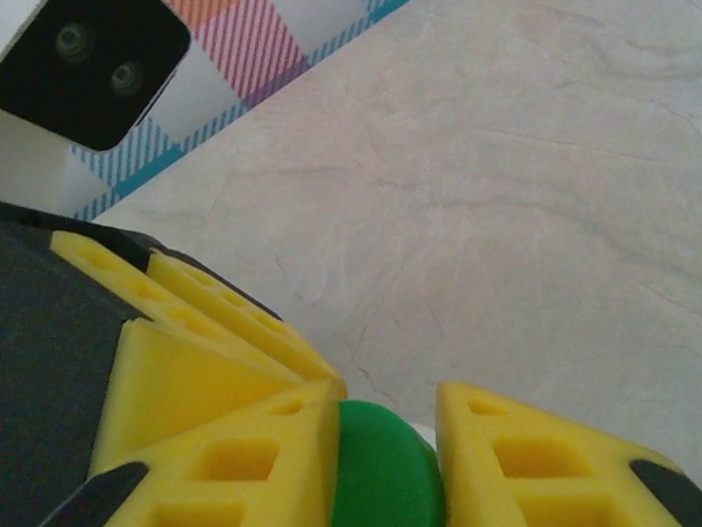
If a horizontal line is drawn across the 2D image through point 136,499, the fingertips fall above it.
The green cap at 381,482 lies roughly 1.2 cm from the fingertips.
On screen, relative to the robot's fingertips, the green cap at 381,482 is lower.
